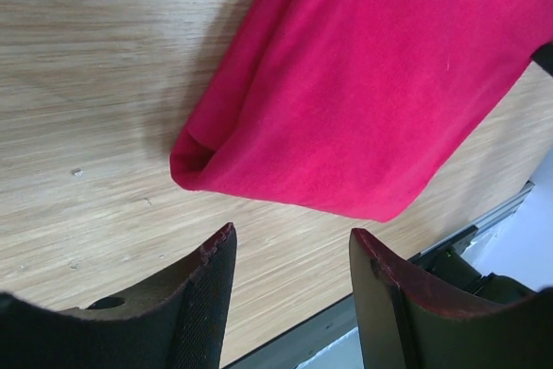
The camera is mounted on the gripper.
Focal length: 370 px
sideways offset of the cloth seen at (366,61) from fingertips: right: 0.03 metres
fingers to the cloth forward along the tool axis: 0.08 metres
